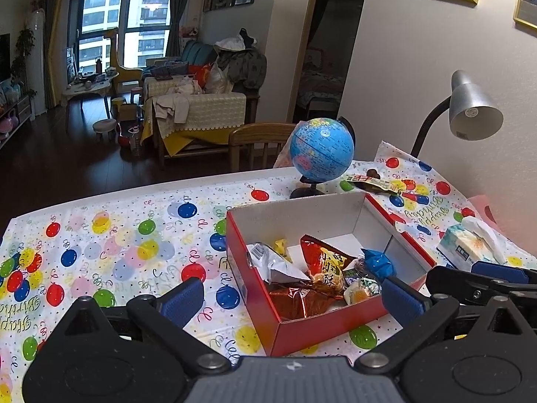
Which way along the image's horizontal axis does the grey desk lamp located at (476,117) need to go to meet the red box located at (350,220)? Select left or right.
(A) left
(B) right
(A) left
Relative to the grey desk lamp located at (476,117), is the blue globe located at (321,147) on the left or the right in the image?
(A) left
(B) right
(A) left
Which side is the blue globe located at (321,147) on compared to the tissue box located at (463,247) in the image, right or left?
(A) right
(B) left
(B) left
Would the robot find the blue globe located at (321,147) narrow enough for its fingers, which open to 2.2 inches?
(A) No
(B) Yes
(A) No
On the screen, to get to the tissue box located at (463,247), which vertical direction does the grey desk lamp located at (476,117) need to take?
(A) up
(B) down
(B) down
